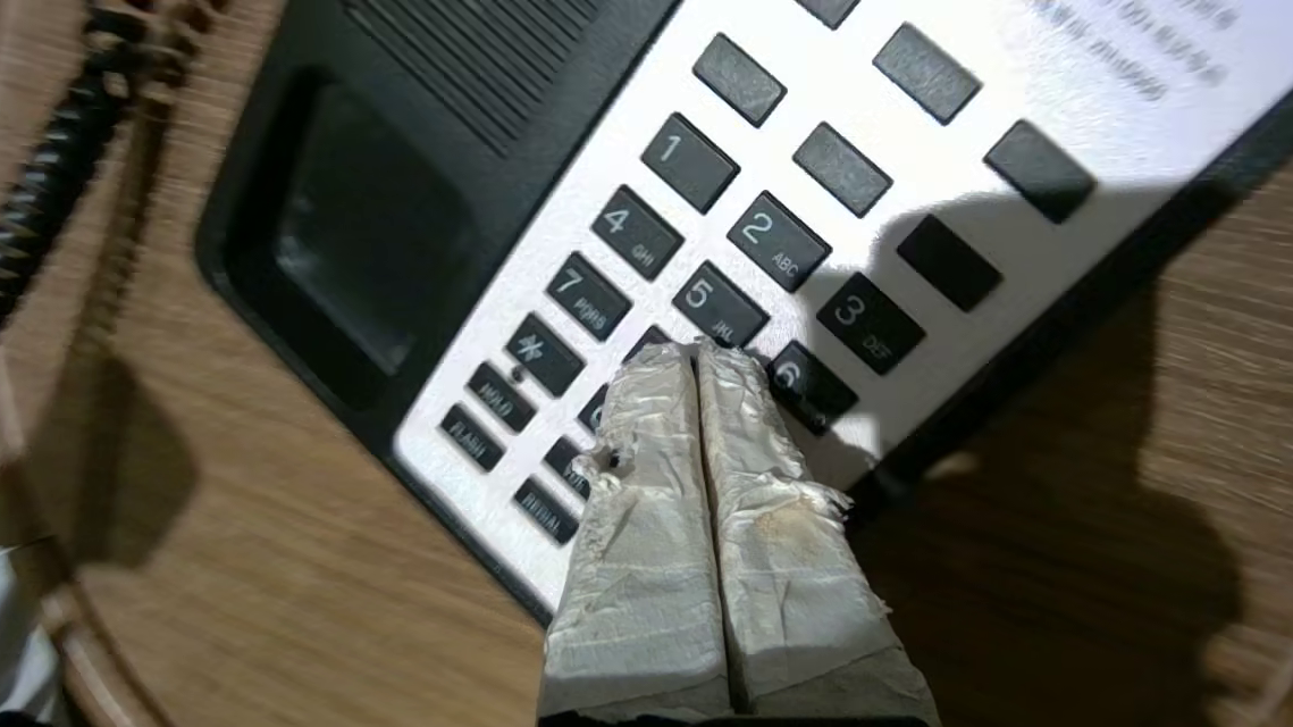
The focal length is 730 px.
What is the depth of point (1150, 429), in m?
0.14
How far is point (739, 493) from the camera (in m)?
0.09
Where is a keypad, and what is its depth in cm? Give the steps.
Location: (774, 240)
Edges: (745, 213), (811, 272)
Span in pixels = sqrt((811 - 745)^2 + (272 - 213)^2) = 89 px
Physical span ≈ 1.4 cm
Depth = focal length * physical span / span in pixels = 730 * 1.4 / 89 = 11.5 cm
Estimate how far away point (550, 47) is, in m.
0.12
